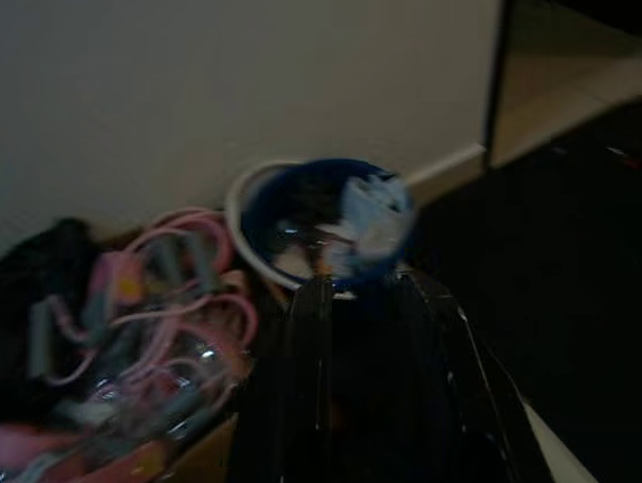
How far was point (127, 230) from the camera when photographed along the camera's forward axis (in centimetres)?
82.8

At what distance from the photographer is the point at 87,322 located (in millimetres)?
644

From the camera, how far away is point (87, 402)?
63.6cm

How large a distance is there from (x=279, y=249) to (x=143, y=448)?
0.380m

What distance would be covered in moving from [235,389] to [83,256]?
34.2cm

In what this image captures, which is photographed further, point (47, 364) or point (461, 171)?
point (461, 171)

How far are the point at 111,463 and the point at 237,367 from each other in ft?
0.576

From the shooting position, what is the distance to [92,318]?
25.11 inches

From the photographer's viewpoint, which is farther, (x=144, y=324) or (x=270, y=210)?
(x=270, y=210)

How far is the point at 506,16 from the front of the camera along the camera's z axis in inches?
34.78

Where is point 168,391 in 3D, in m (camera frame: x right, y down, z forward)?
(-0.201, 0.197, 0.622)

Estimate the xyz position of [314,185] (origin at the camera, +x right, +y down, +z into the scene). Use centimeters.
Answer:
(-1.2, -10.1, 84.6)

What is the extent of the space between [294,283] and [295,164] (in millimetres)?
274

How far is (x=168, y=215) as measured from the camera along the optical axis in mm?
809

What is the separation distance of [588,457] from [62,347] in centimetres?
83.5

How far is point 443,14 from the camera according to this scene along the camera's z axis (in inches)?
32.36

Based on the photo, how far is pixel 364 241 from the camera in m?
0.773

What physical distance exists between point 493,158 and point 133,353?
972 millimetres

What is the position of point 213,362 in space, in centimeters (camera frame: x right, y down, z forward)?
(-14.1, 16.0, 62.1)

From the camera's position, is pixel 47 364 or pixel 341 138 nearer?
pixel 47 364

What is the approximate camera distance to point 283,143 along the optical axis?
33.82 inches

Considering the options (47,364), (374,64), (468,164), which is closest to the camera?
(47,364)

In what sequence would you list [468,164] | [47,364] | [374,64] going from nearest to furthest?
[47,364], [374,64], [468,164]
